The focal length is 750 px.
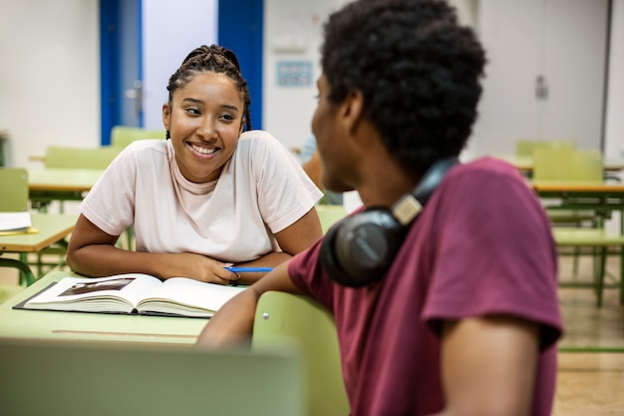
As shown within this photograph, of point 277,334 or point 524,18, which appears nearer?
point 277,334

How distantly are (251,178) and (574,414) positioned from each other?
1.71 metres

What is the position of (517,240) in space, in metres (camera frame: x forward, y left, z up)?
(0.79, -0.22, -0.03)

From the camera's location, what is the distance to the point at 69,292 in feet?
5.67

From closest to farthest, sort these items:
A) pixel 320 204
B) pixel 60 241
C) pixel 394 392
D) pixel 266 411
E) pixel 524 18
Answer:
pixel 266 411 → pixel 394 392 → pixel 60 241 → pixel 320 204 → pixel 524 18

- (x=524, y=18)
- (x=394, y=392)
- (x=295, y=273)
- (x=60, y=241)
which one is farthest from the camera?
(x=524, y=18)

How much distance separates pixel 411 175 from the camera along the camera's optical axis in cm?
99

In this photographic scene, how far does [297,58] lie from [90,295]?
603cm

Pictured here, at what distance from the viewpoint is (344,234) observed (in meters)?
1.01

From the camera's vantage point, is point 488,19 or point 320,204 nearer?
point 320,204

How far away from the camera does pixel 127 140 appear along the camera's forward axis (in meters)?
5.41

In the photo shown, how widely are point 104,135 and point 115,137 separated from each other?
1669mm

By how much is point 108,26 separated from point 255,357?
22.3 ft

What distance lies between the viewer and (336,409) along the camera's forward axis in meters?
1.36

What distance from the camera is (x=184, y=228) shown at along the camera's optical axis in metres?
1.99

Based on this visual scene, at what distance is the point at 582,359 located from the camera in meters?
3.60

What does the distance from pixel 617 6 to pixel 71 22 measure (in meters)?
4.89

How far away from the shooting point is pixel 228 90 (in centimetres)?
197

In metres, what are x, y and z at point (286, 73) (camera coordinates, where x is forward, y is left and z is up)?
(7.45, 0.25, 1.33)

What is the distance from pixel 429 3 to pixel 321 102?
20 cm

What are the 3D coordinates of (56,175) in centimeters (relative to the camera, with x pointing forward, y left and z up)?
(409, 139, 18)

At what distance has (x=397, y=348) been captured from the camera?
909mm

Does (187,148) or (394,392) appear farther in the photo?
(187,148)
